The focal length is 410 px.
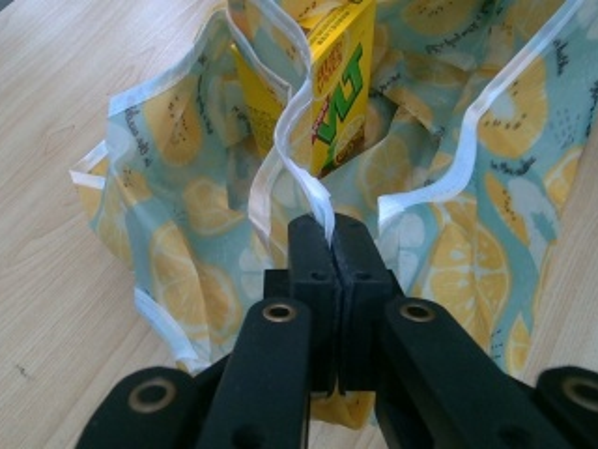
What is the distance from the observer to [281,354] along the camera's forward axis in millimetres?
62

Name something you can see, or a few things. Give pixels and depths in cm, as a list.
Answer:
- lemon-print bag (191, 214): 24.6 cm
- yellow drink carton (333, 85): 20.7 cm

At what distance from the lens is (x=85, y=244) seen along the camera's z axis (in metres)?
0.268

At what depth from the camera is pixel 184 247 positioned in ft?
0.734

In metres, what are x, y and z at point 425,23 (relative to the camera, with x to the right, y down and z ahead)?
(0.081, -0.130, 0.265)

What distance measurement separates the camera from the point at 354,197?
9.63 inches

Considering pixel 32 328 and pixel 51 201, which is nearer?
pixel 32 328

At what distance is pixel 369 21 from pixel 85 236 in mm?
222

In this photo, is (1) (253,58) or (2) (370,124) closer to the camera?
(1) (253,58)

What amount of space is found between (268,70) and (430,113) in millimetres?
136

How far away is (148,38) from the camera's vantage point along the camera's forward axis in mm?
356

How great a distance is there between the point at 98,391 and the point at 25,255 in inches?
4.44

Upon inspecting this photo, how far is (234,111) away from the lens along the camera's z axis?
0.251m

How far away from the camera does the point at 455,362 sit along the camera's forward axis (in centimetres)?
6.1

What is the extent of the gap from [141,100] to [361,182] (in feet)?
0.429

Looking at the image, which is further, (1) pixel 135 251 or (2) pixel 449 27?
(2) pixel 449 27

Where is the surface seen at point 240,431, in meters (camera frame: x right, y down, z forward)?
(-0.007, 0.025, 0.049)

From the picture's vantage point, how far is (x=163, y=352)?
231 millimetres
